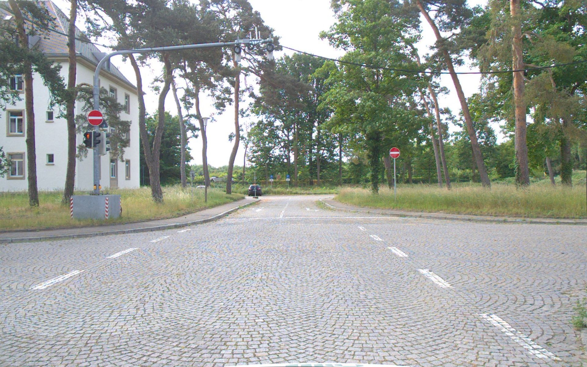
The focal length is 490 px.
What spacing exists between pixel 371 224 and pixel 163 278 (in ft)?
37.5

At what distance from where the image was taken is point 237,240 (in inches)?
521

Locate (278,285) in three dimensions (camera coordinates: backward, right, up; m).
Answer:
(-7.29, -0.29, -1.48)

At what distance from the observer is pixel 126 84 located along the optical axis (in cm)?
5313

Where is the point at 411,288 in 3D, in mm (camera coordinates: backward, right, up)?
(-7134, 1634, -1483)

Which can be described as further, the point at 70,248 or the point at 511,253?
the point at 70,248

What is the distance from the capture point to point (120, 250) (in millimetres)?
11622

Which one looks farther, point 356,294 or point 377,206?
point 377,206

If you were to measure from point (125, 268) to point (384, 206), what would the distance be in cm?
2073

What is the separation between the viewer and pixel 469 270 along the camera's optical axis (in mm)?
8646

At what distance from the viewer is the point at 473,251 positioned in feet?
35.7

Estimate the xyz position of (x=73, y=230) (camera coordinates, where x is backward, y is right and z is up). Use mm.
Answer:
(-17182, -7828, -1653)

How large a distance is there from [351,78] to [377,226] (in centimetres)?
1710

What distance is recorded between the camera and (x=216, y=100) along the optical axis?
52.9 metres

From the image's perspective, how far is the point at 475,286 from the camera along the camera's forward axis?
732 cm

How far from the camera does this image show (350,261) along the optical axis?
31.4 feet

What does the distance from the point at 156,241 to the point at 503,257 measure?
888 centimetres

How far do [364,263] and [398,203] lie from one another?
61.4 feet

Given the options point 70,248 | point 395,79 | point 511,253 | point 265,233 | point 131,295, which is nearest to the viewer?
point 131,295

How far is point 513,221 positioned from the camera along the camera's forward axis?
66.6ft

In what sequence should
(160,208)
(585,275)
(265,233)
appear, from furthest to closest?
(160,208)
(265,233)
(585,275)

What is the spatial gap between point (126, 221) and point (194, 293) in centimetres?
1371

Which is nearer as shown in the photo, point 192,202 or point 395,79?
point 192,202
